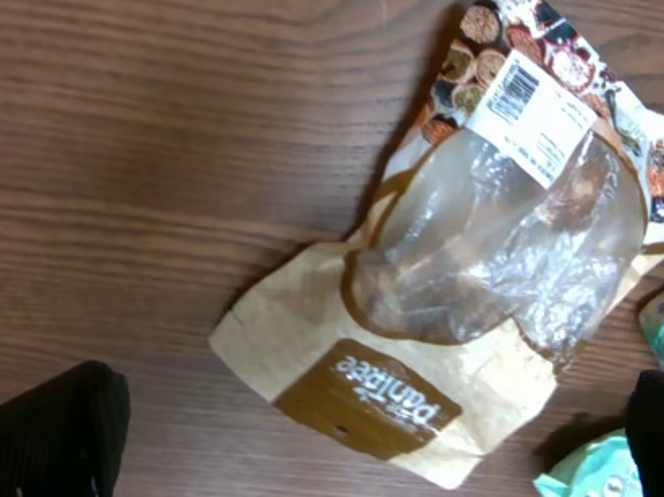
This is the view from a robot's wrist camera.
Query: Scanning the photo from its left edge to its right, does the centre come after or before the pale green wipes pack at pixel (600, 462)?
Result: before
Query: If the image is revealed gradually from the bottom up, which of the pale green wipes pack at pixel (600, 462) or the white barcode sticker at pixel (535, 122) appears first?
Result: the pale green wipes pack
